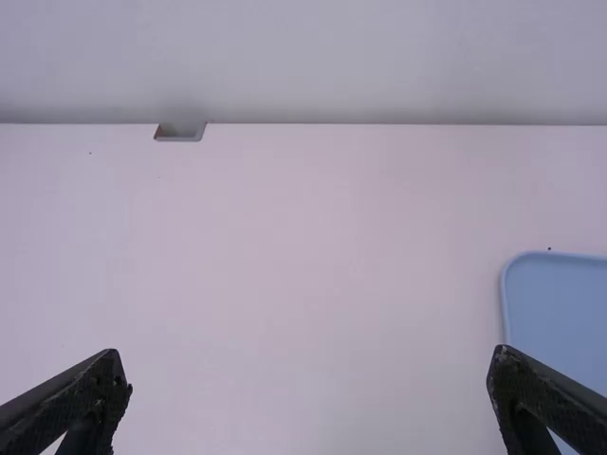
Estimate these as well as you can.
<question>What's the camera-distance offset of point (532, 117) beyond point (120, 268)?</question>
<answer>2.4 in</answer>
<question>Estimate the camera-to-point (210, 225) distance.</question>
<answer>15.6 in</answer>
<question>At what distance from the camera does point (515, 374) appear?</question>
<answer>3.2 in</answer>
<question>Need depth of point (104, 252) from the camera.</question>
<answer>15.4 in</answer>
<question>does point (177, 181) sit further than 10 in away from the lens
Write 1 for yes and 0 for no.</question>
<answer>1</answer>
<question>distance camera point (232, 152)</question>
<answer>17.6 in</answer>
